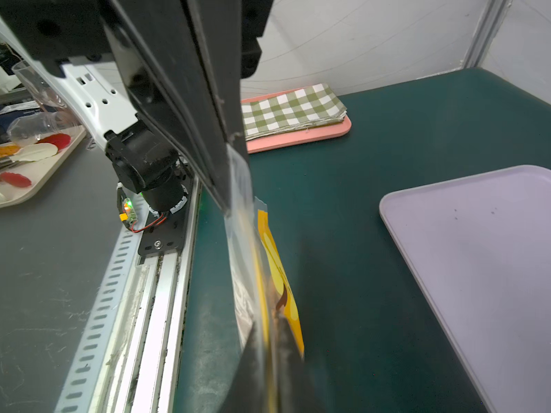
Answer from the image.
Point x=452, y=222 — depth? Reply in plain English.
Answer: Point x=452, y=222 sits 0.346 m from the camera.
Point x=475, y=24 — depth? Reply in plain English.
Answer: Point x=475, y=24 sits 0.578 m from the camera.
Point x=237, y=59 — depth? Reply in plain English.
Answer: Point x=237, y=59 sits 0.089 m from the camera.
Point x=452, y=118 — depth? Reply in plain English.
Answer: Point x=452, y=118 sits 0.505 m from the camera.
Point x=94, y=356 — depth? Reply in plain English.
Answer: Point x=94, y=356 sits 0.281 m from the camera.
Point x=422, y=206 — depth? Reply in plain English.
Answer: Point x=422, y=206 sits 0.369 m from the camera.
